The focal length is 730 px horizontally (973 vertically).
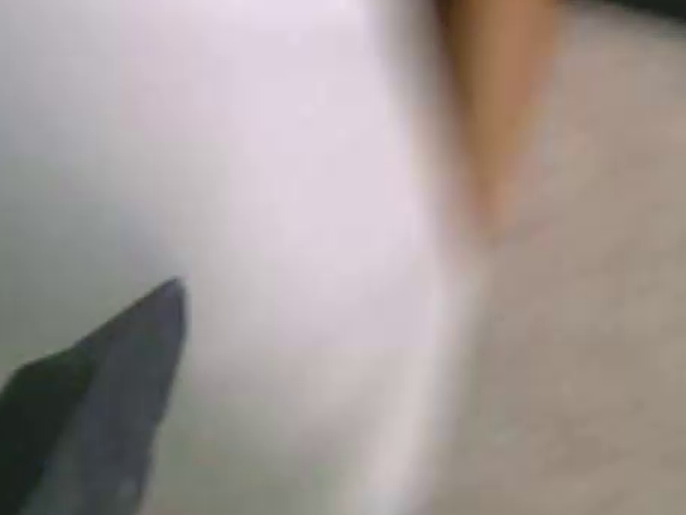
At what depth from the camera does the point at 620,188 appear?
625 mm

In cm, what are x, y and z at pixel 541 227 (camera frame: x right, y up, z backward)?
(16.7, 1.9, -60.3)

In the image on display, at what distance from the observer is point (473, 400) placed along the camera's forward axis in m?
0.518

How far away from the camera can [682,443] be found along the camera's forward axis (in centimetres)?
48.8

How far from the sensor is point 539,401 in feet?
1.686

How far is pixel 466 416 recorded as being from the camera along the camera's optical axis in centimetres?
51.2

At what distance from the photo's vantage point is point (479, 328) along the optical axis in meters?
0.550

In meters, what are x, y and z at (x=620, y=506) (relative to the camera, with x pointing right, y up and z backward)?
(0.182, -0.123, -0.468)

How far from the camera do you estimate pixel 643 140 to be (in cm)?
65.7

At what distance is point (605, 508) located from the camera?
0.467m

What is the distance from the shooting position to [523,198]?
0.625 meters
